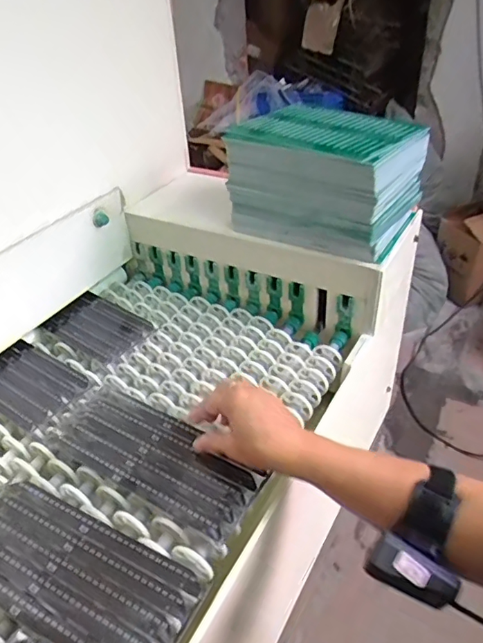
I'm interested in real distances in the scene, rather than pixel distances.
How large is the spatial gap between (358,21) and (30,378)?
1927 mm

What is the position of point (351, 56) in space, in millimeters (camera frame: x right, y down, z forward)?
(466, -1121, 2169)

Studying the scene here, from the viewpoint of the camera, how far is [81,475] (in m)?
0.532

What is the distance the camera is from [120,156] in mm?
833

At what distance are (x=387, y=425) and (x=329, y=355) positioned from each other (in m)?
1.154

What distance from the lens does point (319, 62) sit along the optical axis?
222.0 cm

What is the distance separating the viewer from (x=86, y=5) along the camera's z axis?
2.367ft

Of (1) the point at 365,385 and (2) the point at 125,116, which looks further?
(1) the point at 365,385

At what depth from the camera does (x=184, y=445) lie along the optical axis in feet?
1.779

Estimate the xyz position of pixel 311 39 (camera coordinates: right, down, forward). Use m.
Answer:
(0.308, -1.247, 2.271)

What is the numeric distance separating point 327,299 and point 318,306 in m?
0.019

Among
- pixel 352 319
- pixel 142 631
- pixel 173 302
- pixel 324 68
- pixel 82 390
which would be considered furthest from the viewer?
pixel 324 68

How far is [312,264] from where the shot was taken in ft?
2.222

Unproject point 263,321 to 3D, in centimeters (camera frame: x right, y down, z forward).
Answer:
(3.1, 0.0, 72.0)

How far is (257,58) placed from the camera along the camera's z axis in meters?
2.615

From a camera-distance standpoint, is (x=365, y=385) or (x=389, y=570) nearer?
(x=389, y=570)

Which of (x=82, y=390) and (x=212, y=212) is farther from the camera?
(x=212, y=212)

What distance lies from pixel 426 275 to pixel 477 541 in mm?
1759

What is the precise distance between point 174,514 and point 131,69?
647 mm

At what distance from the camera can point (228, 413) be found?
0.489 meters

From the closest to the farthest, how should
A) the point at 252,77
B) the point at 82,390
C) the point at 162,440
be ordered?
1. the point at 162,440
2. the point at 82,390
3. the point at 252,77

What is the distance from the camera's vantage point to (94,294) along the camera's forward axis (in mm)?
789

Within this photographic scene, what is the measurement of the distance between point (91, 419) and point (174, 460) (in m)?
0.117
